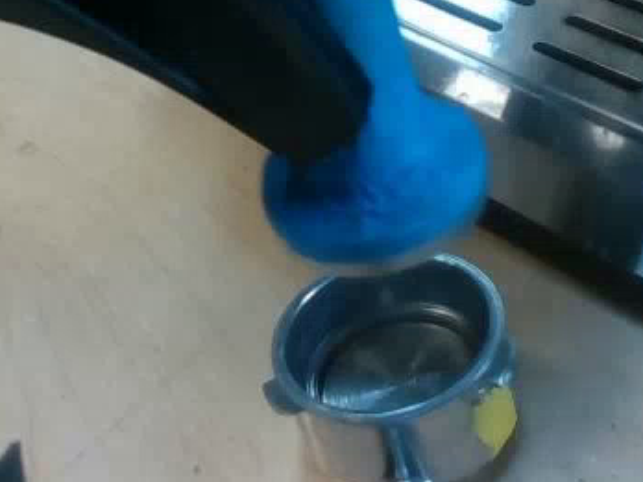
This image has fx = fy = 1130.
Camera-to-tamper @ (374, 178) range?
Answer:
roughly 0.232 m
Camera-to-point (533, 405) range?
Answer:
roughly 0.306 m
Camera-to-metal holder @ (394, 346) range?
Answer:
roughly 0.303 m
Camera-to-yellow sticker @ (494, 414) range?
Answer:
roughly 0.270 m
Camera-to-bare wooden table @ (32, 318) range?
Answer:
roughly 0.359 m
Camera-to-point (41, 126) range?
Answer:
roughly 0.429 m
